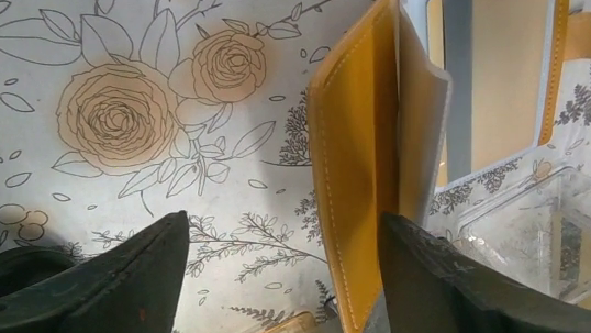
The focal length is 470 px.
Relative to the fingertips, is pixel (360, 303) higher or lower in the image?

lower

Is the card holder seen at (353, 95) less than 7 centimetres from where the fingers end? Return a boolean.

true

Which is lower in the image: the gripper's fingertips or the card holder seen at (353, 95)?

the gripper's fingertips

